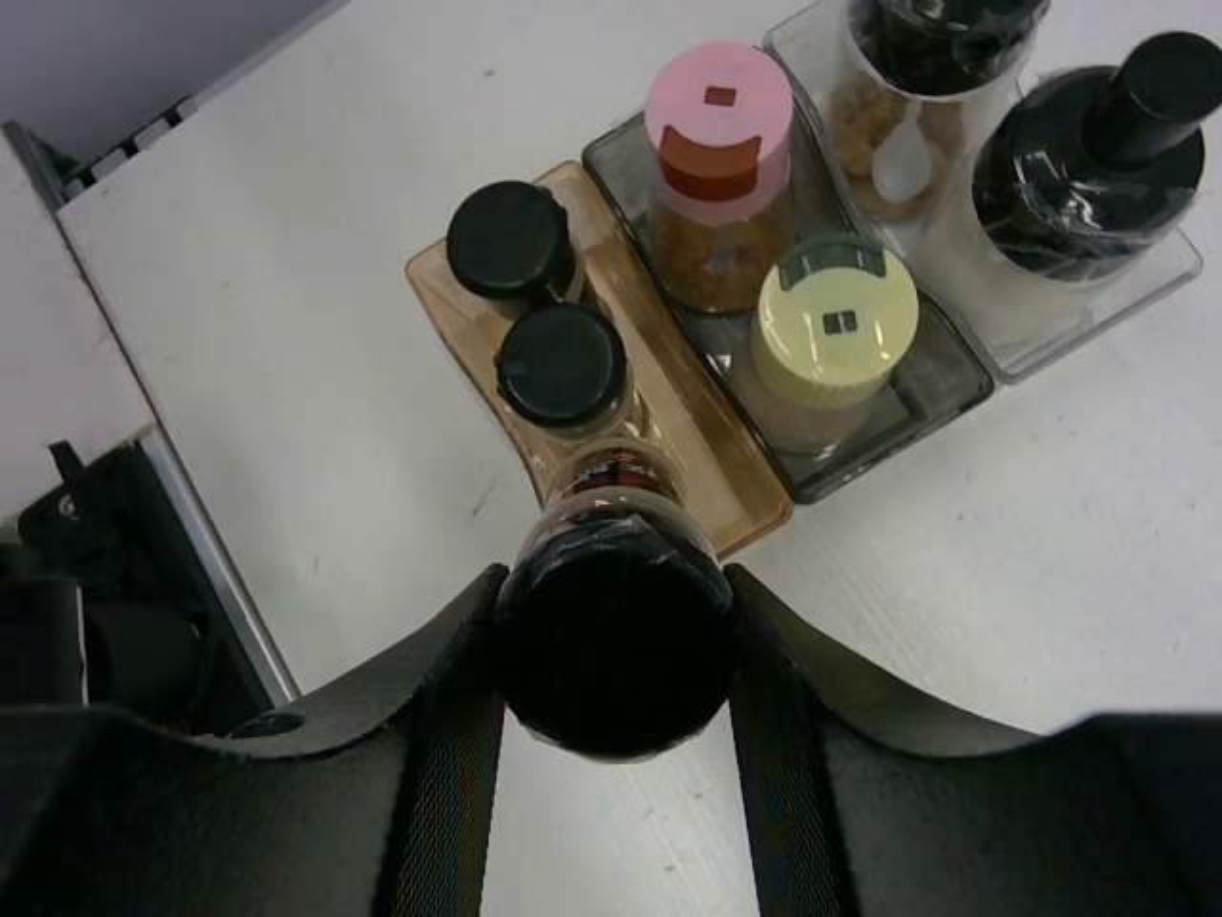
The breadth of the jar at [718, 106] is about 43 mm.
The straight-line distance between the amber tray at [739, 501] and the jar at [718, 106] is 156 mm.
The estimated length of the jar at [718, 106] is 101 mm.
